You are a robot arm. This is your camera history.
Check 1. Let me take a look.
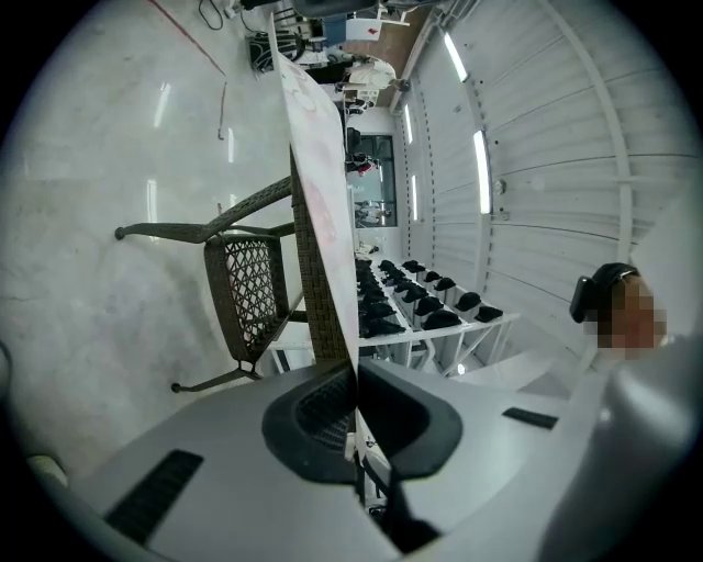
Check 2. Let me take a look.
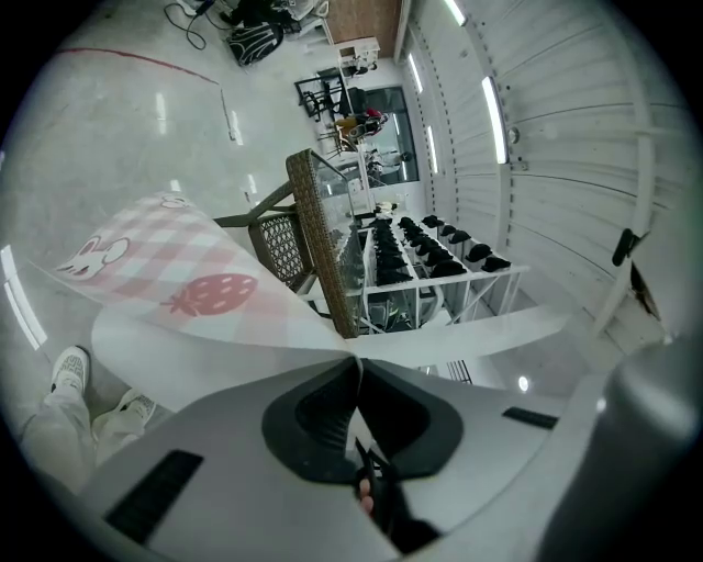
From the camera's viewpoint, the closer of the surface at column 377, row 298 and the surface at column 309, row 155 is the surface at column 309, row 155.
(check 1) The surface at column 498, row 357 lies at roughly 107 centimetres from the camera.
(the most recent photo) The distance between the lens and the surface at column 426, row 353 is 120 centimetres.
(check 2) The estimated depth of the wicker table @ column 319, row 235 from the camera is 41 centimetres.
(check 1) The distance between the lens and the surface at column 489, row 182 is 170 centimetres.
